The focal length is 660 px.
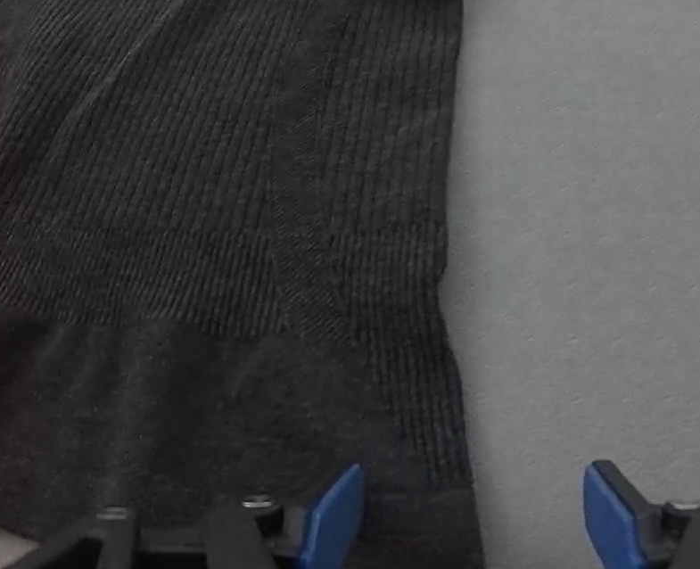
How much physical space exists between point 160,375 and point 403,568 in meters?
0.088

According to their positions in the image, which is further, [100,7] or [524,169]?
[100,7]

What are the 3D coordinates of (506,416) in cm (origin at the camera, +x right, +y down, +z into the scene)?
(4.3, 3.7, 17.6)

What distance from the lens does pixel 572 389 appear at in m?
0.177

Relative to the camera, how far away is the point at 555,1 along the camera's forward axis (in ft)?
0.848

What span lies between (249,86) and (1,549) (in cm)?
18.4

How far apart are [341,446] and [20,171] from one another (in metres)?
0.173

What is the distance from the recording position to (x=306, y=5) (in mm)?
261

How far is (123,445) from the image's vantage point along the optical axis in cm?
18.1

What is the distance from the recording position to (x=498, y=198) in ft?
0.694

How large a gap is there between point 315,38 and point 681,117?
14.5 centimetres

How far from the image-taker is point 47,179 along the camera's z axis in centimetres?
23.4

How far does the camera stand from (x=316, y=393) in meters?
0.178

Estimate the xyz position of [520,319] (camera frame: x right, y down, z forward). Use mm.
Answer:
(50, 10, 190)

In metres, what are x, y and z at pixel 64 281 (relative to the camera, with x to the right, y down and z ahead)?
(-0.098, -0.002, 0.212)

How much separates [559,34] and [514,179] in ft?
0.265

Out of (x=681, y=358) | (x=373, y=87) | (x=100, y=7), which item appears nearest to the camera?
(x=681, y=358)

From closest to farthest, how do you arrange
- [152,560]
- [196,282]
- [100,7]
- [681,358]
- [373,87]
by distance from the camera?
1. [152,560]
2. [681,358]
3. [196,282]
4. [373,87]
5. [100,7]

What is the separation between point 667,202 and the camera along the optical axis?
7.93 inches

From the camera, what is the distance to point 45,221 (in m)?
0.226

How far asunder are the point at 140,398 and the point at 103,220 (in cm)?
6.9

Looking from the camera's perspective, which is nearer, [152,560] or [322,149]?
[152,560]

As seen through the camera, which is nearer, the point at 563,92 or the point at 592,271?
the point at 592,271
